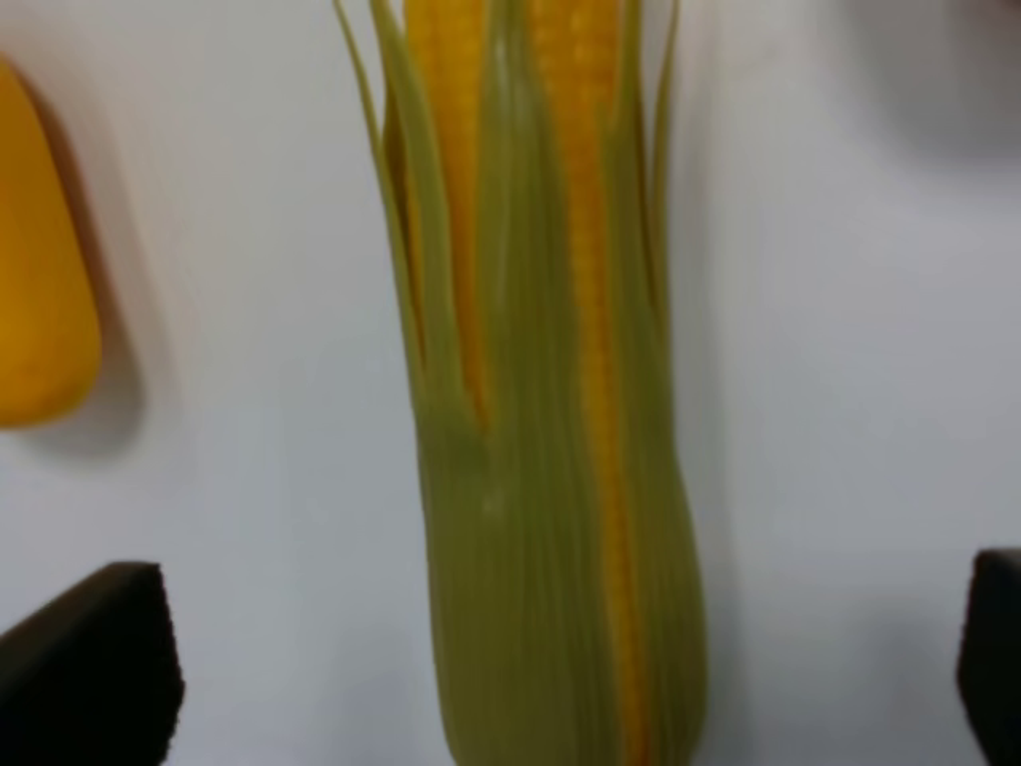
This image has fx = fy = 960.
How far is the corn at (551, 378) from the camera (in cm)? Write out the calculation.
Physical span ~ 4.1 cm
Opposite edges: (412, 399), (669, 361)
Span in the image = sqrt((669 - 412)**2 + (399 - 361)**2) = 260 px
Depth = focal length * physical span / span in the image = 960 * 4.1 / 260 = 15.1 cm
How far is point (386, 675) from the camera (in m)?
0.208
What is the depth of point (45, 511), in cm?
24.9
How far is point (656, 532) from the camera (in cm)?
15.3
